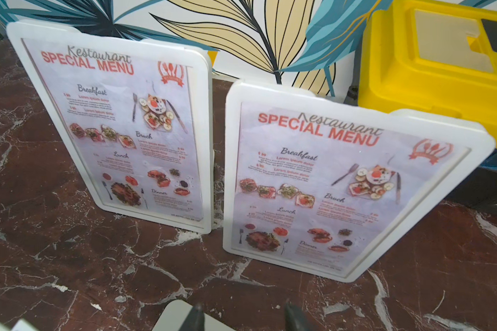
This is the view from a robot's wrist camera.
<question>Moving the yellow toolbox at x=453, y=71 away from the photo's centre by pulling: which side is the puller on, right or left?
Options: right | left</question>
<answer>right</answer>
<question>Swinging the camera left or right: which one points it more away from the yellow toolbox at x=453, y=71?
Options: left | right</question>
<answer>left</answer>
